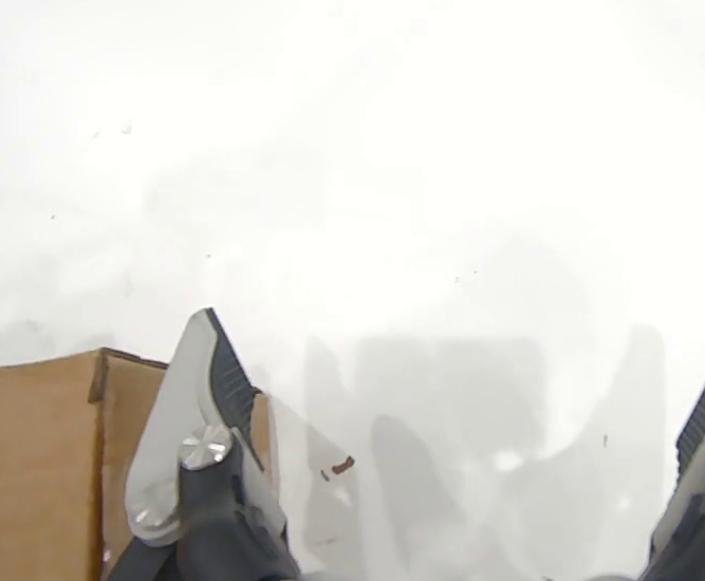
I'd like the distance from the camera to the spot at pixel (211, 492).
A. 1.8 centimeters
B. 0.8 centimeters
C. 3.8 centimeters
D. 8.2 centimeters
D
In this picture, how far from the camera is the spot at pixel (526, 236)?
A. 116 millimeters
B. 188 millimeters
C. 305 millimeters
B
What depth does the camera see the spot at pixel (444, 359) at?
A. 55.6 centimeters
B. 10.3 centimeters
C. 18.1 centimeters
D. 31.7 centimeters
C
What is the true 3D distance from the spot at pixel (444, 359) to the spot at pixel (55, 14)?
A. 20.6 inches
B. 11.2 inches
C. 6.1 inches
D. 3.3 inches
B
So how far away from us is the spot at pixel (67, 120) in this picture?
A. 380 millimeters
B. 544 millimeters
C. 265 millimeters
C
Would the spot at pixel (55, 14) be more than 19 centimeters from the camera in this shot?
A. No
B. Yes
B
